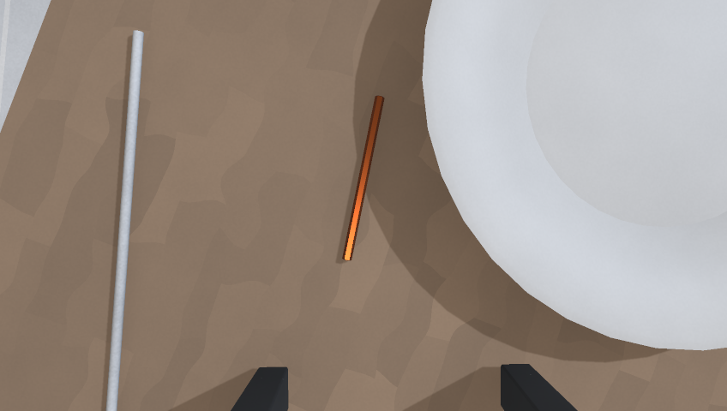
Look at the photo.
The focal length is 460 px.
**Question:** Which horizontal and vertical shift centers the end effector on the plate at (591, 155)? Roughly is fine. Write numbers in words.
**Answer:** two inches right, three inches up

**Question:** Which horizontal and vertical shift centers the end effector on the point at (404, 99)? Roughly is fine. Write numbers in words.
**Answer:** zero inches right, four inches up

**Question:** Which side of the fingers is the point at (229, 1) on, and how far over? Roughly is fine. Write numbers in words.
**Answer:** two inches left

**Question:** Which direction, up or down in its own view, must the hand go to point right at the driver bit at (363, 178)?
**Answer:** up

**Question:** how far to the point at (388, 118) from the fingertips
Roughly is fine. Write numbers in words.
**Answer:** three inches

